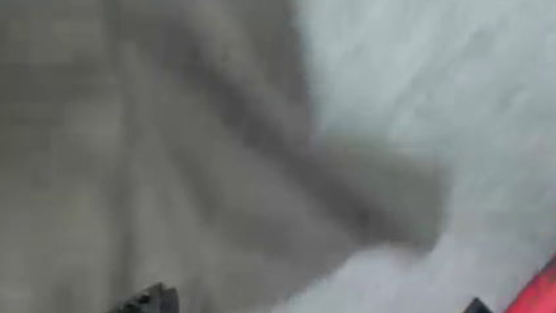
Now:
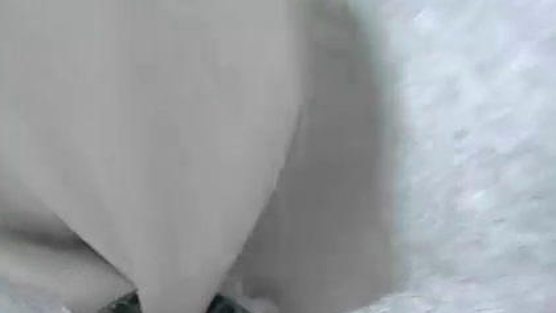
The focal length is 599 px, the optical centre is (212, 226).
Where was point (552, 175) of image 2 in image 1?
[463, 123]
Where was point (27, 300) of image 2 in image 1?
out of view
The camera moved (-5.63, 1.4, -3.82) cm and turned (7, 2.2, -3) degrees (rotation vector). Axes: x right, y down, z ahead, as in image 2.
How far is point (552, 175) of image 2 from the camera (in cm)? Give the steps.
Same point in image 1: (463, 123)
Lens distortion: small
Without the rotation = (463, 123) rotated by (-7, -2.2, 3) degrees = (437, 210)
Parallax in x = 437 - 552 = -115 px
Pixels from centre = 437 - 212 = 225 px
Depth = (focal length × move right - pixels from centre × move ahead) / parallax = (599 × (-5.63) - 225 × (-3.82)) / (-115) = (-3372.37 - (-859.5)) / (-115) = -2512.87 / (-115) = 21.9 cm
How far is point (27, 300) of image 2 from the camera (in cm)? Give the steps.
Same point in image 1: out of view, so can't triangulate
Depth by eye ≈ 23.7 cm
